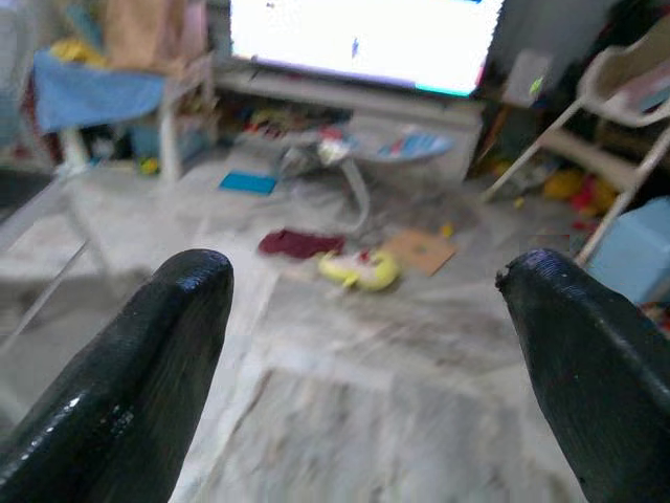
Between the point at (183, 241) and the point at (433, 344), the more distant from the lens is the point at (183, 241).
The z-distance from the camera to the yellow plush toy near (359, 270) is 124.3 cm.
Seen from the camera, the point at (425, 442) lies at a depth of 90.2 cm.
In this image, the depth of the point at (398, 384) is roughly 101.3 cm.
